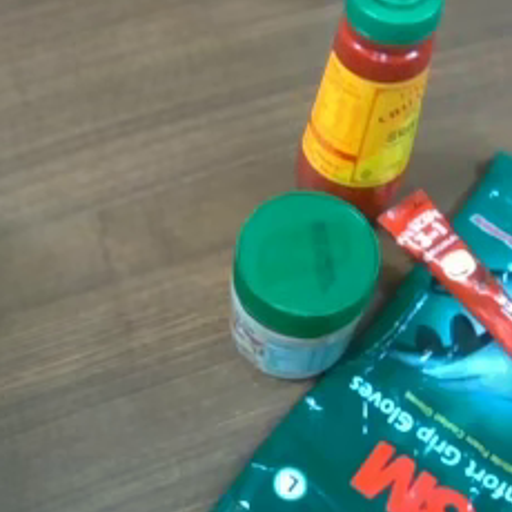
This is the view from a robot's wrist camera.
<question>Looking at the green lid @ (x=303, y=257), how wide is it? I need it in cm. Tell me briefly.</question>
<answer>About 6.4 cm, judging by the image.</answer>
<question>If I'm looking through this camera, how far away is the green lid @ (x=303, y=257)? I need it in cm. Tell me briefly.</question>
<answer>32.6 cm, roughly.</answer>
<question>Distance of the bottle @ (x=355, y=154) from the lens? I need it in cm. Tell me briefly.</question>
<answer>Estimated at 36.8 cm.</answer>
